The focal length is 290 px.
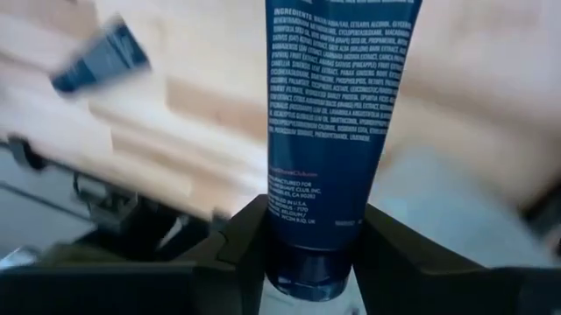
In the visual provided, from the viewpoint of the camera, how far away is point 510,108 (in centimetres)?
22.4

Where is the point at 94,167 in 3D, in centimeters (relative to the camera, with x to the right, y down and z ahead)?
(-26.0, 1.3, 39.3)

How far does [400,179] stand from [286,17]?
23.0 cm

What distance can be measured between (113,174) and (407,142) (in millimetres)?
373

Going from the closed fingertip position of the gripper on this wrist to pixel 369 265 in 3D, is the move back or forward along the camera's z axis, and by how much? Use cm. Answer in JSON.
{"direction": "back", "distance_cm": 3.0}

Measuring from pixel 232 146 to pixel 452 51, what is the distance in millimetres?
220

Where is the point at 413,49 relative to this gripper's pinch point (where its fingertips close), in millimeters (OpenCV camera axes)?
(93, -104, 111)

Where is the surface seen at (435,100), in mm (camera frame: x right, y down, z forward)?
(129, -49, 235)

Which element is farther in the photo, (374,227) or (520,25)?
(520,25)

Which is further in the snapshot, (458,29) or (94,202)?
(94,202)

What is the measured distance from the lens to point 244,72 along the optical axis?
0.266m

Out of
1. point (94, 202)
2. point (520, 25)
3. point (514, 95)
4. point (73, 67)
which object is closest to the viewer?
point (520, 25)

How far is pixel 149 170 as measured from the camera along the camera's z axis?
36.8cm

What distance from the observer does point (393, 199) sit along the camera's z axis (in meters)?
0.254

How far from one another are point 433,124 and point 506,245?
0.352ft

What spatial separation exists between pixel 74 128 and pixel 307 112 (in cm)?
40.1

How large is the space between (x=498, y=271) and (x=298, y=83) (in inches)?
2.03

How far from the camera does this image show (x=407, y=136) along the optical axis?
0.845 ft

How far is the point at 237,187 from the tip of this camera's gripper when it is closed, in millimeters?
243

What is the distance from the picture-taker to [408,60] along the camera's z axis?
22.6 cm

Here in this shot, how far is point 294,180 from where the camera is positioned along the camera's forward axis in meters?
0.076

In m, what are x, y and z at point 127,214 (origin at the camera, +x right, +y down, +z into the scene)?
(-0.197, 0.072, 0.363)

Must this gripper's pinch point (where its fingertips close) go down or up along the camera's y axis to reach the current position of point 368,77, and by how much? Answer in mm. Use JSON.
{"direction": "up", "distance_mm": 38}

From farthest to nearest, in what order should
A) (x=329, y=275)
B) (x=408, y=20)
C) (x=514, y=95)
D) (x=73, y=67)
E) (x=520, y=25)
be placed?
1. (x=73, y=67)
2. (x=514, y=95)
3. (x=520, y=25)
4. (x=329, y=275)
5. (x=408, y=20)

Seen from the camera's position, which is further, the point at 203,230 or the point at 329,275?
the point at 203,230

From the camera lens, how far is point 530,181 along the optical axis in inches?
9.86

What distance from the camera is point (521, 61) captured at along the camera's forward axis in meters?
0.206
